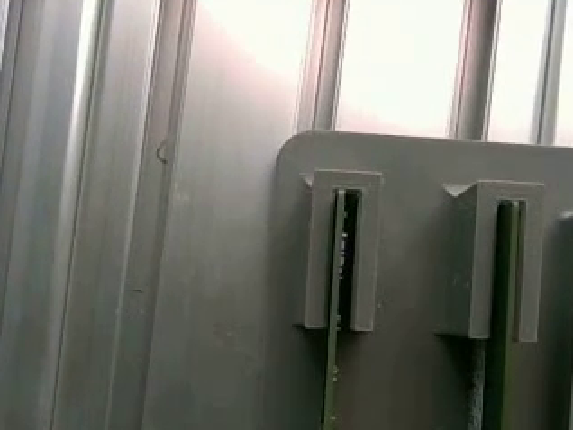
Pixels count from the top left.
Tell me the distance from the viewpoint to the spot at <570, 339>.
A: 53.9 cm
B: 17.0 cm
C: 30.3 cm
B
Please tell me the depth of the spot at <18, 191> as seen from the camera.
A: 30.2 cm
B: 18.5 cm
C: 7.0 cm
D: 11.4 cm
B
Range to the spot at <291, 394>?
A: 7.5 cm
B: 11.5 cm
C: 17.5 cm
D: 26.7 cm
C
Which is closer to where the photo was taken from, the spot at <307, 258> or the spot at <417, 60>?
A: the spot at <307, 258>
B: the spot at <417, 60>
A
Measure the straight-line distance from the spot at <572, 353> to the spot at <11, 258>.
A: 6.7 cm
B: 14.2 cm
B
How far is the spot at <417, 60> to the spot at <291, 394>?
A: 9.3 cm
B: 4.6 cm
A
